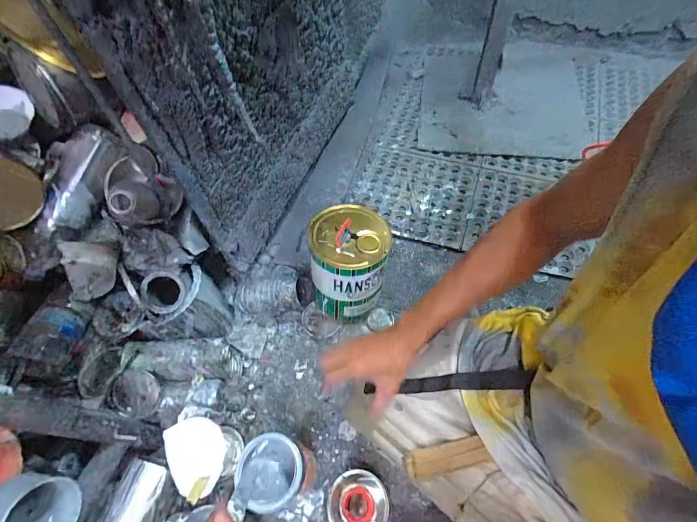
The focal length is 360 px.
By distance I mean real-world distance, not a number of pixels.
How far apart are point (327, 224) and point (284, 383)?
1.128ft

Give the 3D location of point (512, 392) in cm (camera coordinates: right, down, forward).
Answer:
(21.2, 17.0, 47.0)

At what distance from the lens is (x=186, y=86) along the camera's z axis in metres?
0.489

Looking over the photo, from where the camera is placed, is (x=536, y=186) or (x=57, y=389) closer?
(x=57, y=389)

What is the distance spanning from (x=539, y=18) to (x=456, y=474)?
4.430 feet

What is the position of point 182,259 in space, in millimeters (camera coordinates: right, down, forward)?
(-292, -3, 638)

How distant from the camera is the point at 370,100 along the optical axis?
1146 millimetres

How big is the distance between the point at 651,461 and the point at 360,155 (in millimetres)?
941

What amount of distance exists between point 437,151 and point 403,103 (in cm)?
23.2

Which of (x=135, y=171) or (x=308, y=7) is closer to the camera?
(x=135, y=171)

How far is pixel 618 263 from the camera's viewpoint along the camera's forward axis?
276mm

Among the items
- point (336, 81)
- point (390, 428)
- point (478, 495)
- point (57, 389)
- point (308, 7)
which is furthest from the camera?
point (336, 81)

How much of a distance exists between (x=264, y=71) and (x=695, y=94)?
61.8 centimetres

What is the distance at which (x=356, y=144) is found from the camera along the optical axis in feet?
3.543

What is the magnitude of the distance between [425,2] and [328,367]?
1403 millimetres

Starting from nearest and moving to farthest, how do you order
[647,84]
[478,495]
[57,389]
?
[478,495], [57,389], [647,84]

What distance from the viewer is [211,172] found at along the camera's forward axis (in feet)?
2.112

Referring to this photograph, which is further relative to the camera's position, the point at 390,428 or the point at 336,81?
the point at 336,81

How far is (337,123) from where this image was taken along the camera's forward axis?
41.04 inches

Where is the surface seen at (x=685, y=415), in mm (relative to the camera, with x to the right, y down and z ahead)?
(178, 82, 192)

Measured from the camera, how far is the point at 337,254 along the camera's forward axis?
2.218ft

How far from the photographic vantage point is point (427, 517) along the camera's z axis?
620 millimetres

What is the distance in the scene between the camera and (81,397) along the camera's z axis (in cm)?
62.7
